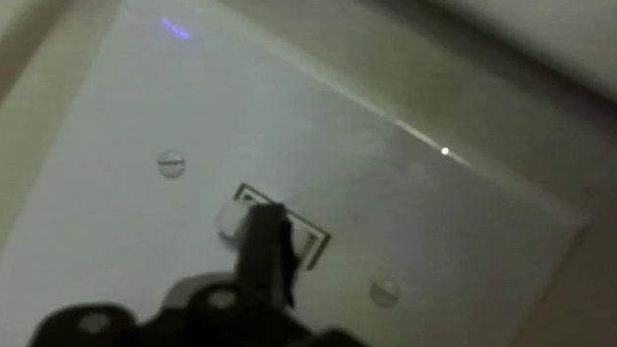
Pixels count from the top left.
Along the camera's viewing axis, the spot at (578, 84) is 15.9 cm out.
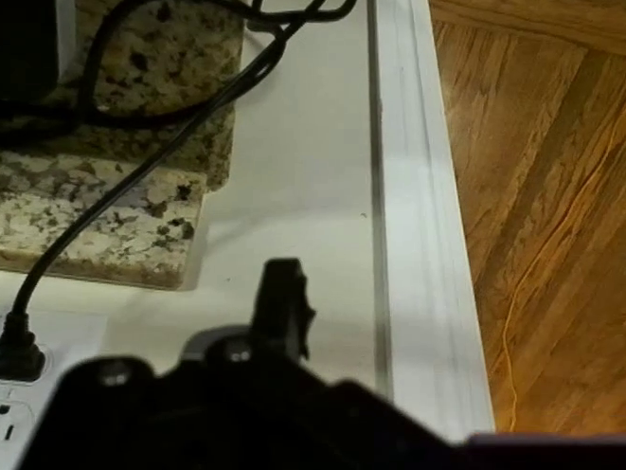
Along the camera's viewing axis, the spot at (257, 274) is 50.2 cm out.
